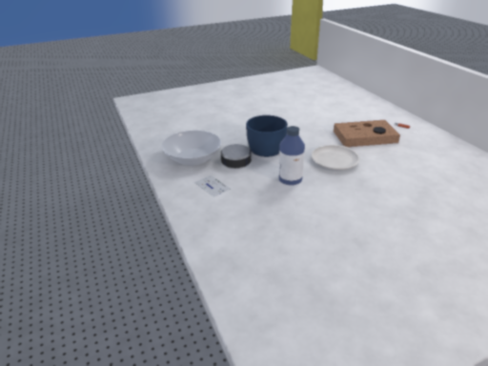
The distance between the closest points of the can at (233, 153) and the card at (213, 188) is 5.4 cm.
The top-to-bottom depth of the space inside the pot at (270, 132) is 7.8 cm.
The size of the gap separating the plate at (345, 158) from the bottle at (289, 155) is 6.3 cm.
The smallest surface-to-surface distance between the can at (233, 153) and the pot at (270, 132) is 1.3 cm.
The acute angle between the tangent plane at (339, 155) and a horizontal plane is 2 degrees.
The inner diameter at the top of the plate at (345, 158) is 12.3 cm.
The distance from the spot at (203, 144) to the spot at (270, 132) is 21.5 cm.
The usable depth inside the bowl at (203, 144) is 4.2 cm.
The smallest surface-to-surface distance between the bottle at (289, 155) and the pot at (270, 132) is 7.9 cm.
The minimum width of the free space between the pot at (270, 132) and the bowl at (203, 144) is 7.5 cm.
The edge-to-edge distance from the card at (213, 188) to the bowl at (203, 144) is 4.8 cm.
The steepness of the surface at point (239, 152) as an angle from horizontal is 1 degree.
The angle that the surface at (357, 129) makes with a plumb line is 90 degrees.
